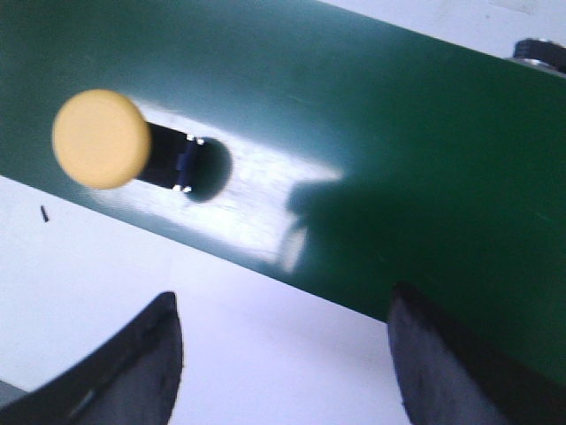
How far from the tips of my gripper is the yellow button? Answer in inches.
3.9in.
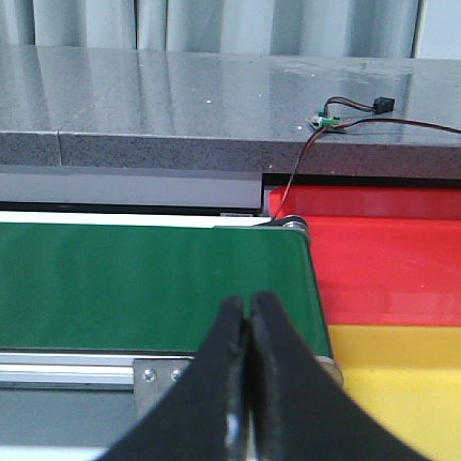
How far from the tips of my gripper is the red tray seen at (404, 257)? Answer in inches.
17.2in.
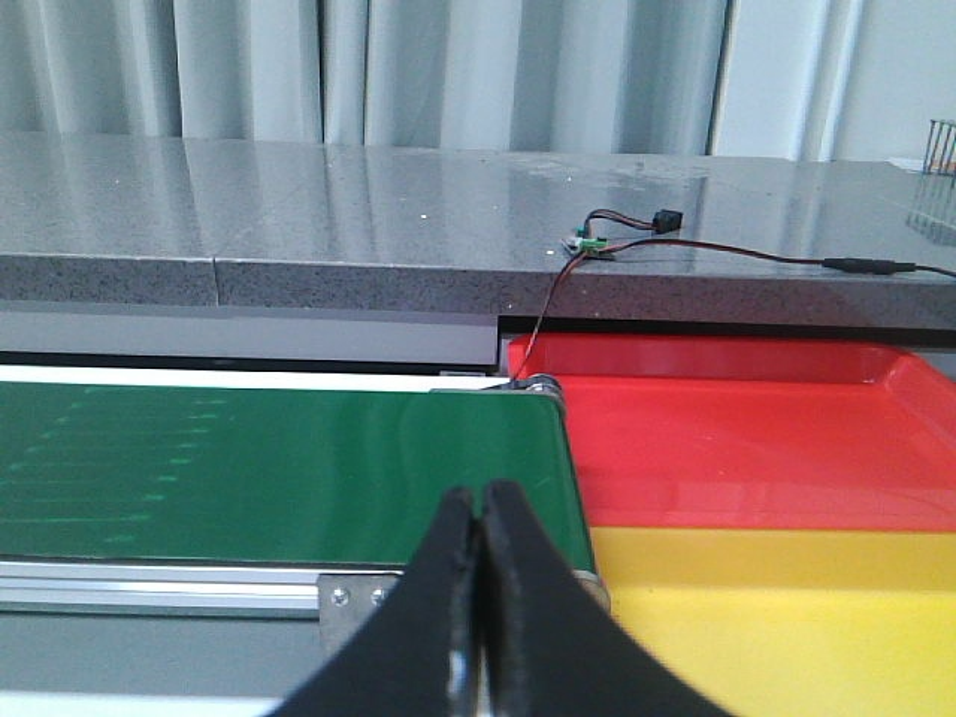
How far from the tips of my gripper is the yellow tray seen at (801, 623)? Answer in inches.
12.0in.
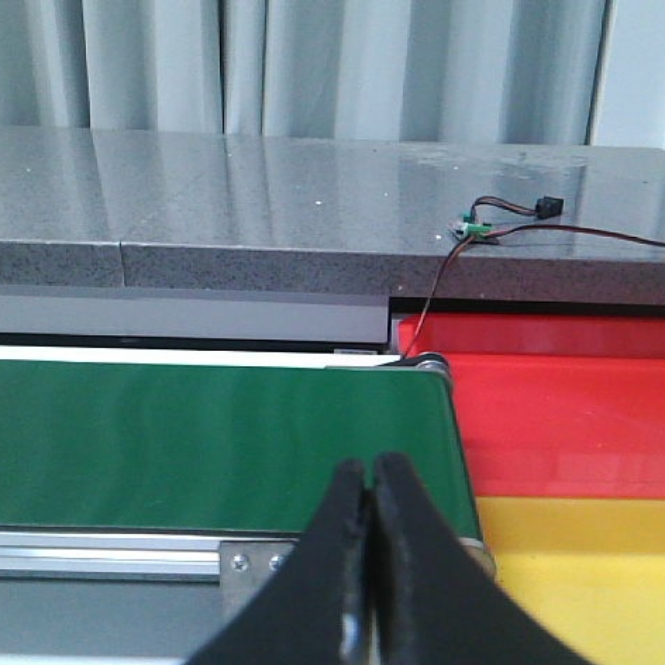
How far from the tips of my gripper is the red tray seen at (581, 407)? Answer in inches.
17.2in.
